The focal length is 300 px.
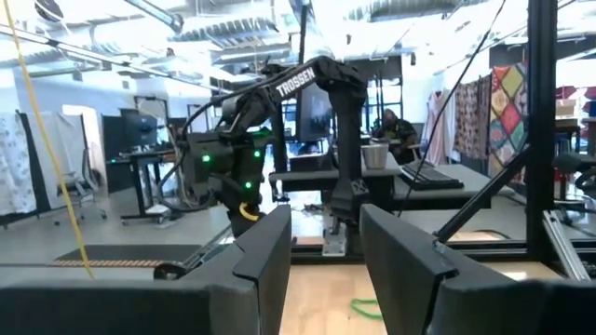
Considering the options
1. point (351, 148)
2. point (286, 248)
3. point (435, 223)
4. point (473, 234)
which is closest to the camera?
point (286, 248)

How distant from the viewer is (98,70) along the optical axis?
481.0 cm

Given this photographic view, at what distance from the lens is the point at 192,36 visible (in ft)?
14.066

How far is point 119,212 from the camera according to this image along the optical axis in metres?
4.605

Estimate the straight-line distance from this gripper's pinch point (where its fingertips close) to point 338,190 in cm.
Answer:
55.1

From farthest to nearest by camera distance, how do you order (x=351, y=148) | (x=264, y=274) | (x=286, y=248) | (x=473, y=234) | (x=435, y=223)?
(x=435, y=223), (x=473, y=234), (x=351, y=148), (x=286, y=248), (x=264, y=274)

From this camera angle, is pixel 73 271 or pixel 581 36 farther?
pixel 581 36

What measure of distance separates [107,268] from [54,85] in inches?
139.03

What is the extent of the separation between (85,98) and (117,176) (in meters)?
1.350

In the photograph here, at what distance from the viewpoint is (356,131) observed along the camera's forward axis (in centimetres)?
63.6

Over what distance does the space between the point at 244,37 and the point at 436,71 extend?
3127 millimetres

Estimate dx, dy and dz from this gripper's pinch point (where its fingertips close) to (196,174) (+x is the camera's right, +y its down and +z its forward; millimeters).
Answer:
(-162, -13, 332)

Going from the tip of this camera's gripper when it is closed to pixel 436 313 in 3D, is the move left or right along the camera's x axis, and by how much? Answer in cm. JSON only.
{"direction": "right", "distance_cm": 1.8}

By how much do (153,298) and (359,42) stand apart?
541.0 cm

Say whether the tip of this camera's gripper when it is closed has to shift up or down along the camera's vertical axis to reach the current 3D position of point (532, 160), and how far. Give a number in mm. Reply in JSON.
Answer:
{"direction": "up", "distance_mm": 38}

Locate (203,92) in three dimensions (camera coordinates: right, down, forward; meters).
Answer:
(-1.709, -1.374, 5.306)

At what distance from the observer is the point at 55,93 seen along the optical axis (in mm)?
4624

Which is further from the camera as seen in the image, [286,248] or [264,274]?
[286,248]

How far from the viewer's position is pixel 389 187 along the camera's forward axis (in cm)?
99.1

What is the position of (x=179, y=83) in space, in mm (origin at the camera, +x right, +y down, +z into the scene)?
(-2092, -1507, 5188)

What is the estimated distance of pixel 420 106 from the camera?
4931 millimetres

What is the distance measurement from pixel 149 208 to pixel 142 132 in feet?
3.989

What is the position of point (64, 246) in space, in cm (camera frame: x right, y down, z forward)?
(-277.1, 88.9, 350.8)

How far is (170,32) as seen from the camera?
433.9 centimetres

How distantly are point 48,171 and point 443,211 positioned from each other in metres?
5.787

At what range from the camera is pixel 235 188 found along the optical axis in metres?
0.496

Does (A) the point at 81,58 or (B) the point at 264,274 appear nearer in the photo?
(B) the point at 264,274
